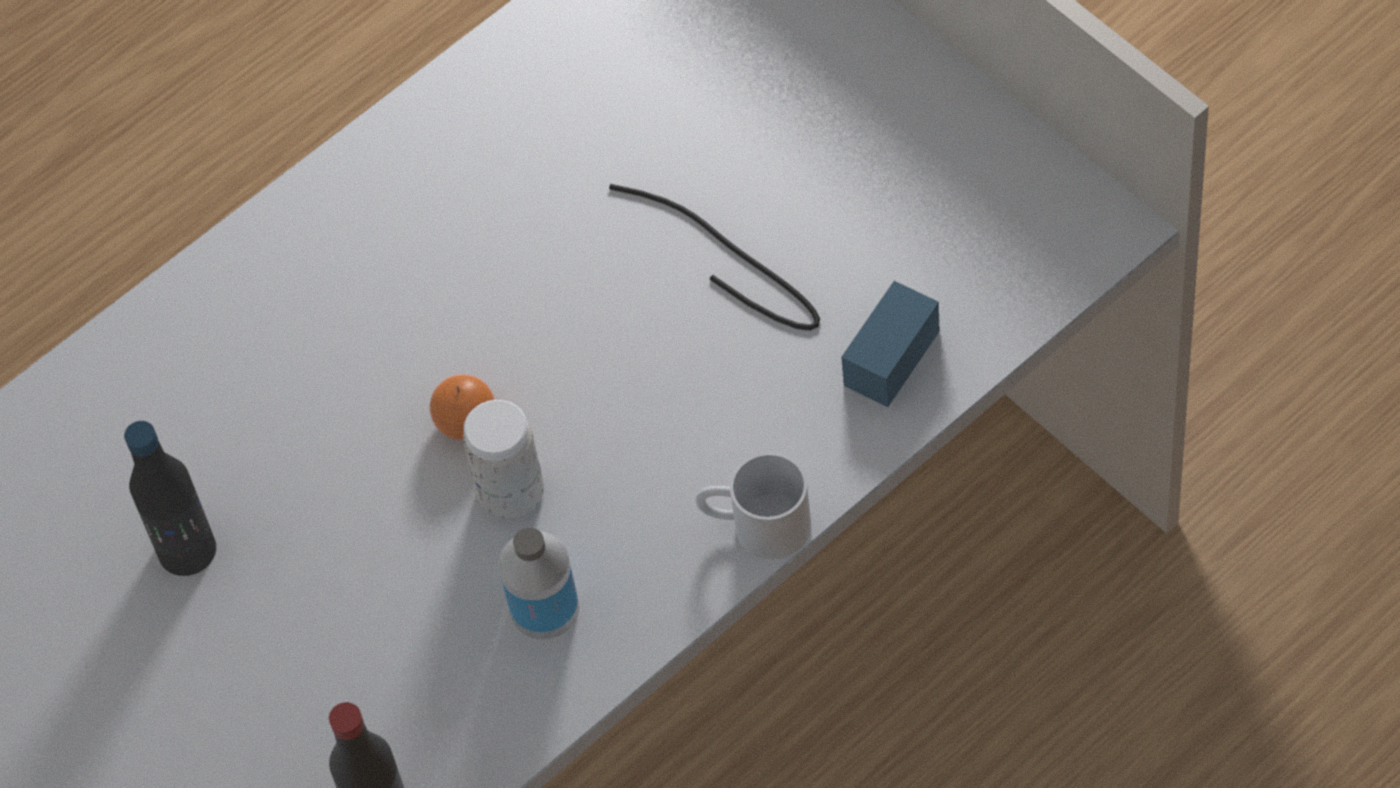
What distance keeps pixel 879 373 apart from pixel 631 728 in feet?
2.495

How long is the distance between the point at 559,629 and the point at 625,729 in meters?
0.678

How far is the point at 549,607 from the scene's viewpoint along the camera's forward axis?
3539mm

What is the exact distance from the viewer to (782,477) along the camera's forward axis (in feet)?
11.875

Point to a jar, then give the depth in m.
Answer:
(503, 459), 3.564 m

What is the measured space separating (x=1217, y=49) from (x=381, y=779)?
1.803m

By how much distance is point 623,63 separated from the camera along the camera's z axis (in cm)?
394.6

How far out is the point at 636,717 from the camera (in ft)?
13.931

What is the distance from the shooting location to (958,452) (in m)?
4.396

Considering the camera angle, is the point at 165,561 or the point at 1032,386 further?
the point at 1032,386

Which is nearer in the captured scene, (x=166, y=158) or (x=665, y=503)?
(x=665, y=503)

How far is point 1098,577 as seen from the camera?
4.294m

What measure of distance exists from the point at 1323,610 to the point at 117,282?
1.560 metres

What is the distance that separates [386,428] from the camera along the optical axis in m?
3.731

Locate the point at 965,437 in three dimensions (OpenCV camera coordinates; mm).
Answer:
(321, 53, 4406)

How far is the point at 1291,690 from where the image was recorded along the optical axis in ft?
13.779

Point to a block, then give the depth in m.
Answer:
[890, 343], 3.671 m

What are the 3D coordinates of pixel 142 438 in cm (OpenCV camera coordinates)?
(-53.1, 4.2, 347.5)

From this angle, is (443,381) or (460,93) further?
(460,93)
